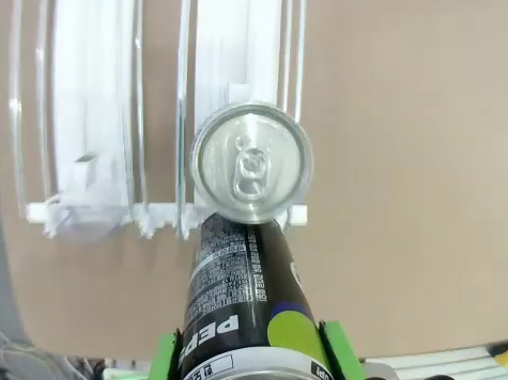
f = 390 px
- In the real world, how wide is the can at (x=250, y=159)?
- 5.6 centimetres
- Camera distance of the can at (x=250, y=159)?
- 17.4 centimetres
